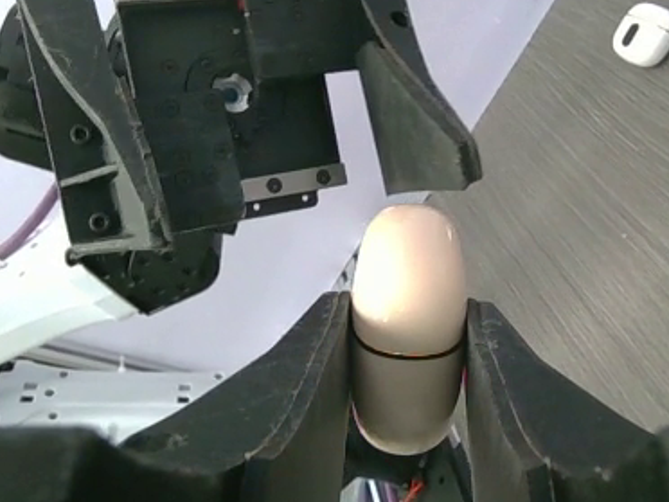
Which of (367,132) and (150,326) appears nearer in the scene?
(367,132)

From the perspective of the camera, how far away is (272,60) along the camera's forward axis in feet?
0.87

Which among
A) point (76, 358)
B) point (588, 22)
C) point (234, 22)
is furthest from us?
point (76, 358)

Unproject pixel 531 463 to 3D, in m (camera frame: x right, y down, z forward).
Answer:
(0.018, 0.019, 0.061)

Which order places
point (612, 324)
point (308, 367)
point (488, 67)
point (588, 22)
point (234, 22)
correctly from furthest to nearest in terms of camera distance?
point (488, 67) > point (588, 22) > point (612, 324) > point (234, 22) > point (308, 367)

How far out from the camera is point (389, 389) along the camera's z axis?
0.13 metres

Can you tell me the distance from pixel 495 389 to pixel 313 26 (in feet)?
0.69

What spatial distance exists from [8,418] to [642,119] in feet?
1.61

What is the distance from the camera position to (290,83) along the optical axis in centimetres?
28.0

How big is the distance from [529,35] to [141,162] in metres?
0.58

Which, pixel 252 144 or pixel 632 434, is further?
pixel 252 144

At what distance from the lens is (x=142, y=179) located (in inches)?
7.55

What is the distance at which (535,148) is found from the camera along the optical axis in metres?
0.60

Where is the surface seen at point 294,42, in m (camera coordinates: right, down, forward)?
(-0.015, -0.079, 0.268)

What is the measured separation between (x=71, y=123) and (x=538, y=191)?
427 mm

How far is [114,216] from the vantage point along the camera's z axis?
0.804 ft

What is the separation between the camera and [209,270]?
38.6 centimetres

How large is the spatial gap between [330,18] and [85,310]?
0.23m

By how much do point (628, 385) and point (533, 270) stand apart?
14.4cm

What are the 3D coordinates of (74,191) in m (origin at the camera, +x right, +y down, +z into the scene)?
(-0.085, -0.020, 0.243)

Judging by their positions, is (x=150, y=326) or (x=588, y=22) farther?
(x=150, y=326)

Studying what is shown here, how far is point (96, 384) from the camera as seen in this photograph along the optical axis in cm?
52.9

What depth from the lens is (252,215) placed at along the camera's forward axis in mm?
280
